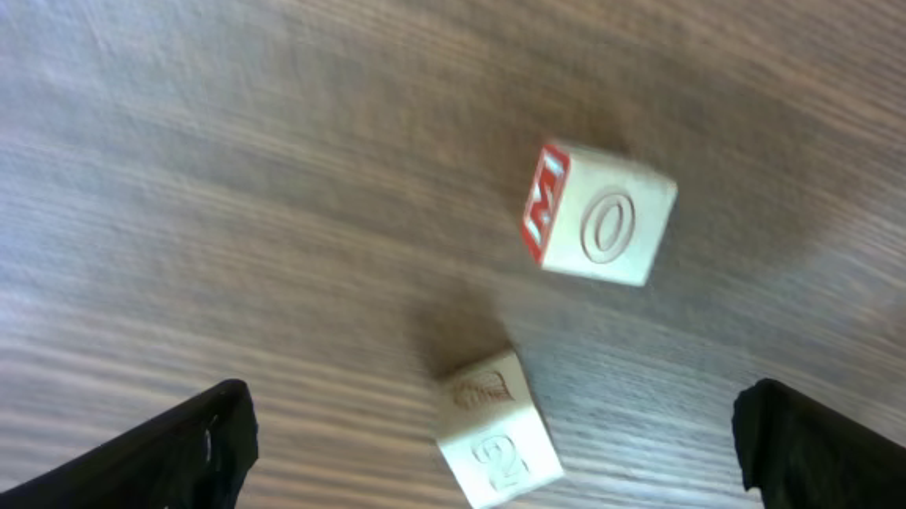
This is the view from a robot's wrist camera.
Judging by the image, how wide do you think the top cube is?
0.038 metres
